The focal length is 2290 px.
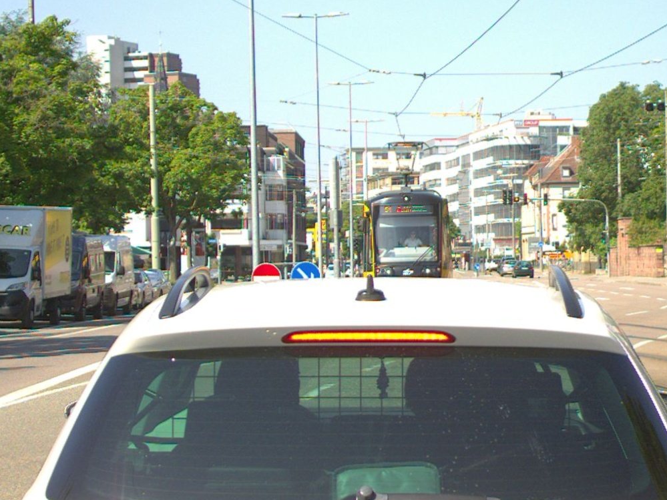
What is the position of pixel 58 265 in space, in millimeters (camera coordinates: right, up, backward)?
(-7035, -401, -58962)

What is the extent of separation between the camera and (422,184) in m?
68.5

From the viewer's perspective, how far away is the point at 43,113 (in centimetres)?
6454

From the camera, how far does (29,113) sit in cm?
6648

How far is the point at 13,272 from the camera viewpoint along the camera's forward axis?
54692mm

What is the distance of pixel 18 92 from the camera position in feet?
213

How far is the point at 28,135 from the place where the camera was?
214 ft

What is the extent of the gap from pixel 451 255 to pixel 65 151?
45.8 feet

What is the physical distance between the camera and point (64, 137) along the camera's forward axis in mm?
66398

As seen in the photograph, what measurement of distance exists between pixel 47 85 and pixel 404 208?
11.0 meters

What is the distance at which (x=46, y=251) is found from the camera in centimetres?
5992

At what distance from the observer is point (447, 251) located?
67.3 meters

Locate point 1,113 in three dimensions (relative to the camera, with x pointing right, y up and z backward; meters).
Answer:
(-9.19, 3.76, -64.00)

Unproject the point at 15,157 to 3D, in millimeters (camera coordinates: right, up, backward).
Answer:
(-10038, 2878, -72776)
